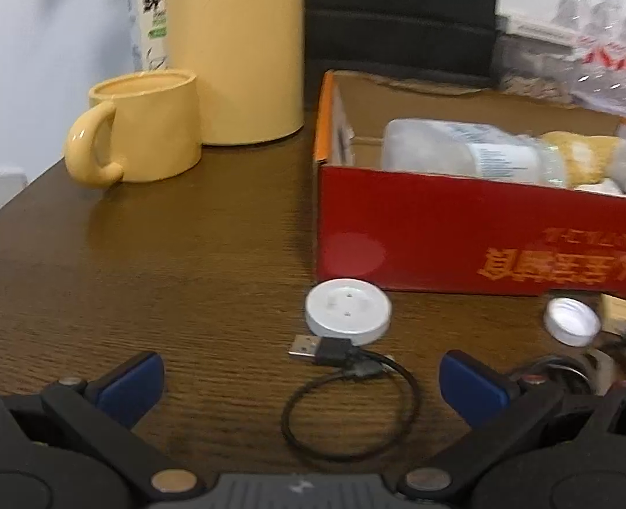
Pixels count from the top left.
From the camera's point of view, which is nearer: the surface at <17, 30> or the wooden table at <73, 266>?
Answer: The wooden table at <73, 266>
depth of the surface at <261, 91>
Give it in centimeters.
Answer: 38.1cm
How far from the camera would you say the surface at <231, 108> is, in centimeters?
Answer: 37.8cm
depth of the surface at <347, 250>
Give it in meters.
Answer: 0.214m
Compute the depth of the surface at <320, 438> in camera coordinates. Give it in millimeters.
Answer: 156mm
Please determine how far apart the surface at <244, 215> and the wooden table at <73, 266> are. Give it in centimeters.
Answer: 12.1cm
